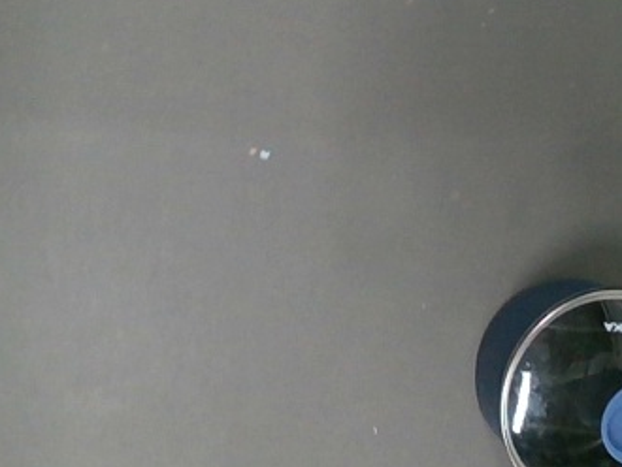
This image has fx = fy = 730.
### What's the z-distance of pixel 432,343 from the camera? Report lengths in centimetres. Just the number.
59.2

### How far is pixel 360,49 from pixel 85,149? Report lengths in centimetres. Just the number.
21.9

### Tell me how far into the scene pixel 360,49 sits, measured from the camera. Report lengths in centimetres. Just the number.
56.7

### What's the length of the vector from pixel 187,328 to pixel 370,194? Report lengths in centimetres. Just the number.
17.7

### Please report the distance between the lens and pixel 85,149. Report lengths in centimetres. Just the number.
55.9

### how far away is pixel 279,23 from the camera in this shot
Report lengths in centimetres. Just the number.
56.1

